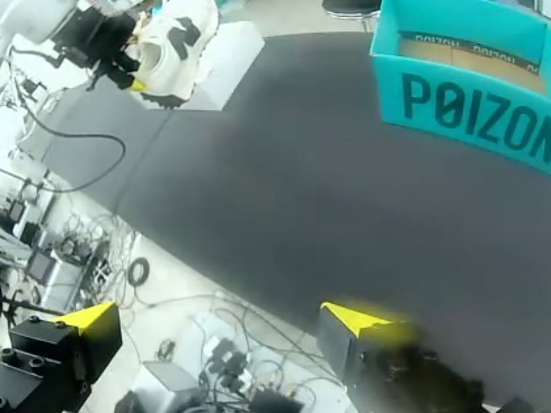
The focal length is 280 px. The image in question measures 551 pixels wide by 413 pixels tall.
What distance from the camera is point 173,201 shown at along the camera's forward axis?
2.021 ft

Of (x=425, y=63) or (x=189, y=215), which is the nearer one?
(x=425, y=63)

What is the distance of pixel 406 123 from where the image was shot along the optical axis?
0.462m

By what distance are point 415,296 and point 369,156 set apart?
0.825 feet

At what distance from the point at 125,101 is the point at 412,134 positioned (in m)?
1.079

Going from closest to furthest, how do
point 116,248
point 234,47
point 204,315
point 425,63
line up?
point 425,63 → point 234,47 → point 204,315 → point 116,248

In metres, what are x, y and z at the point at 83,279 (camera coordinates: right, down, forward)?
(-1.431, 0.572, 1.680)

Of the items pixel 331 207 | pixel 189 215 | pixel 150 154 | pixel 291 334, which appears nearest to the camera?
pixel 331 207

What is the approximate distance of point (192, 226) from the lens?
0.564m

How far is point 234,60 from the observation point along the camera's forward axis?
2.194ft

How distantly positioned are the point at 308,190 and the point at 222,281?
225 mm

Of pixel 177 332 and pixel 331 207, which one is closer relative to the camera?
pixel 331 207

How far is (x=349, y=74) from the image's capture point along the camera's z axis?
0.574 metres

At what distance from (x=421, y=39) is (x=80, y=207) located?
2795 mm

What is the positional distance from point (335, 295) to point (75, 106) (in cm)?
185.3

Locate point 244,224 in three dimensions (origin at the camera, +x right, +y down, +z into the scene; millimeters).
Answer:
(-58, 34, 516)

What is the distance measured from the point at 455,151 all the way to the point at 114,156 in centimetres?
97.0

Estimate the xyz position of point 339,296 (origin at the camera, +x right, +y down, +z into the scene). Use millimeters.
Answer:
(101, 136, 401)

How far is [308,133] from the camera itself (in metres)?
0.549

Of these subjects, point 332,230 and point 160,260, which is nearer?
point 332,230

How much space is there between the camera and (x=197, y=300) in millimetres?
1338

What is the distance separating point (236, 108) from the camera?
66.6cm

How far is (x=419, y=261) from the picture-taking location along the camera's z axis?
1.233ft
